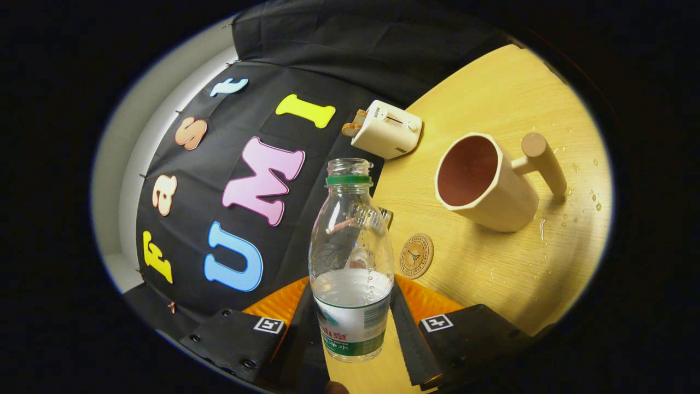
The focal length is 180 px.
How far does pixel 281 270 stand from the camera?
24.92 inches

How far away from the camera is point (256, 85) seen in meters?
0.682

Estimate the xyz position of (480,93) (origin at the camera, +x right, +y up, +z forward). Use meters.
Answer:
(0.305, 0.307, 0.265)

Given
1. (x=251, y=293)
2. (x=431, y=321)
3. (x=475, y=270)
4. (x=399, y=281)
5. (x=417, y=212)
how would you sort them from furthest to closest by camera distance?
(x=251, y=293), (x=417, y=212), (x=475, y=270), (x=399, y=281), (x=431, y=321)

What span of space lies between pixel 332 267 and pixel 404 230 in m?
0.312

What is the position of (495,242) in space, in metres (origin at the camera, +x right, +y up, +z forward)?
(0.181, -0.057, 0.174)

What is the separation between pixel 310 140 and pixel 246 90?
1.985 ft

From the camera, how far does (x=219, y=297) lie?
1.811ft

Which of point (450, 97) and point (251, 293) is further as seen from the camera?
point (251, 293)

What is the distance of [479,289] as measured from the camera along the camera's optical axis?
0.159 metres

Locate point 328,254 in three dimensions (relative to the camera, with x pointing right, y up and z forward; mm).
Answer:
(-16, -34, 103)

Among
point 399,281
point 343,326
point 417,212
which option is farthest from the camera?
point 417,212

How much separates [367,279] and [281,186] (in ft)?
2.128

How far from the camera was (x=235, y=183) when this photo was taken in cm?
62.2

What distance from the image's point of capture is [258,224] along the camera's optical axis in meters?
0.630

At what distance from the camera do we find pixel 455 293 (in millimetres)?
191

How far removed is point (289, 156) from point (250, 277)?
1.983ft

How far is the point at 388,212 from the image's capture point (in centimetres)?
46.0

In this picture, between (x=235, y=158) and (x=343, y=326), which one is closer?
(x=343, y=326)

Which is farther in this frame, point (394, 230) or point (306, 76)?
point (306, 76)

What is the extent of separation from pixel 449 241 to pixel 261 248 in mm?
653

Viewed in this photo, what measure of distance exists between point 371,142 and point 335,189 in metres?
0.410

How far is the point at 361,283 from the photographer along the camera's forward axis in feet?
0.327
